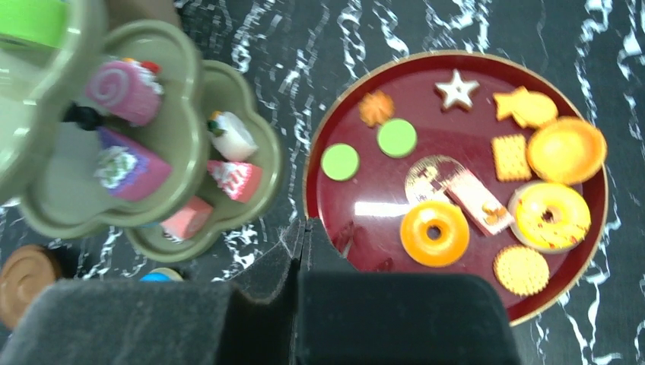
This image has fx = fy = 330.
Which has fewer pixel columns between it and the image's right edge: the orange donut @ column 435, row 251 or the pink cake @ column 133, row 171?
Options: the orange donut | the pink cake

the orange donut

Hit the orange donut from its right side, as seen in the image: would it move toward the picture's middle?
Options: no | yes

yes

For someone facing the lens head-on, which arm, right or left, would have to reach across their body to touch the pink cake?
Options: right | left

left

